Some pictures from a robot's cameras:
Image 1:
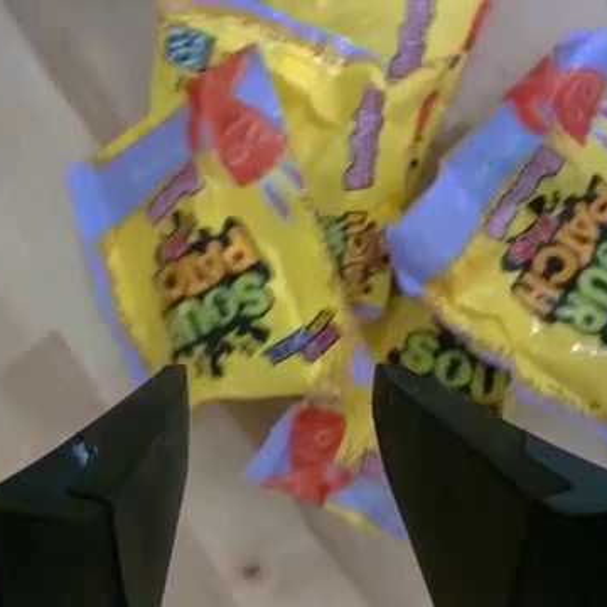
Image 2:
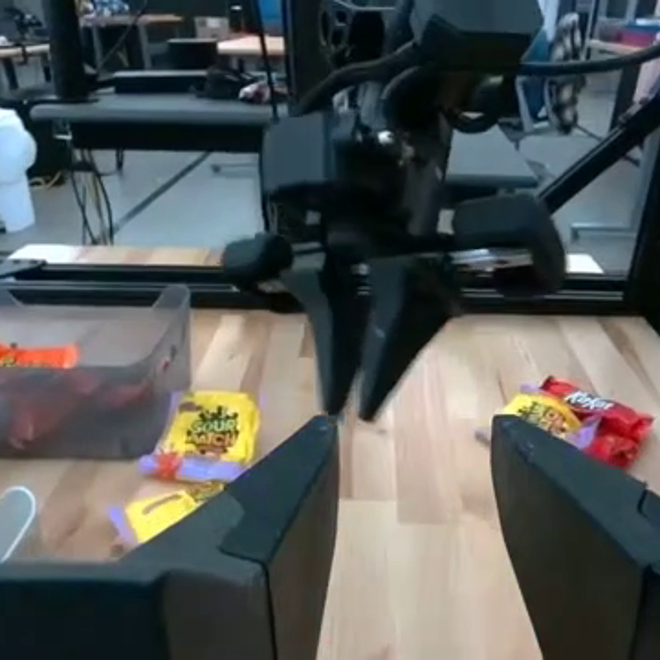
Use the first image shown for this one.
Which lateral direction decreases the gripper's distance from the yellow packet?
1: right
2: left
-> 1
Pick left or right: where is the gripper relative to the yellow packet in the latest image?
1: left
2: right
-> 2
